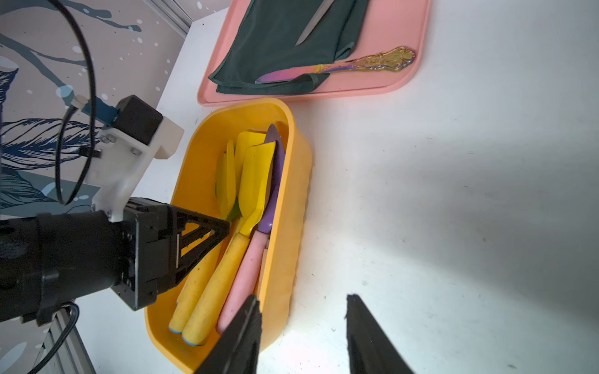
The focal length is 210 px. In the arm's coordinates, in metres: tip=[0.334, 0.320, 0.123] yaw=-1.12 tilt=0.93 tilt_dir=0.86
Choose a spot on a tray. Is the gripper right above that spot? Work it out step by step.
Tray: at (396, 20)
Where the gripper would land: (359, 288)
Gap right in the picture ≈ 0.069 m
Gap up in the picture ≈ 0.268 m
Picture right, in the arm's axes = (cos(yaw), sin(yaw)) = (cos(-1.12), sin(-1.12)) = (0.436, -0.900)
Picture up, in the arm's axes = (-sin(yaw), cos(yaw)) = (0.900, 0.436)
Move = gap right * picture right + gap up * picture up = 0.069 * (0.436, -0.900) + 0.268 * (0.900, 0.436) = (0.271, 0.055) m
Target = tip + move = (0.334, 0.320) + (0.271, 0.055) = (0.605, 0.375) m
Distance to move = sqrt(0.271^2 + 0.055^2) = 0.277 m
Lined up (within 0.02 m)? 0.277 >= 0.02, so no
